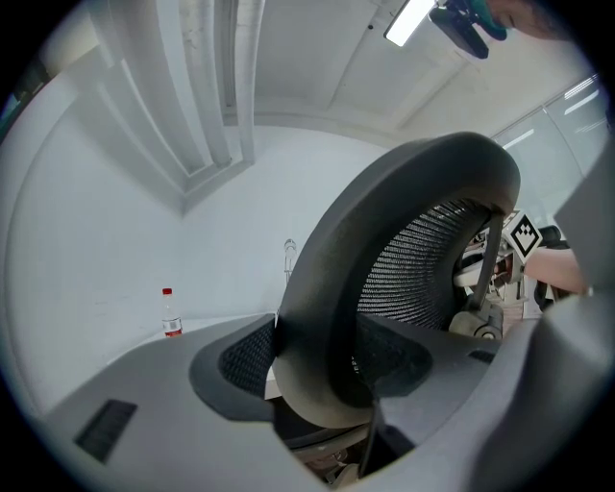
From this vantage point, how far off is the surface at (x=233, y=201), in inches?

Maybe 37.2 inches.

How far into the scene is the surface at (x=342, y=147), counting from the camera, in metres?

That's 1.353 metres.

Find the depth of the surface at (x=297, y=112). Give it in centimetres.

It's 148.4 centimetres away.

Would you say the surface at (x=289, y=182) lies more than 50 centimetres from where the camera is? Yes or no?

yes

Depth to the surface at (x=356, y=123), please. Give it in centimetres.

It's 175.4 centimetres away.

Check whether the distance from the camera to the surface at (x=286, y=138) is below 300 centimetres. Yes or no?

yes

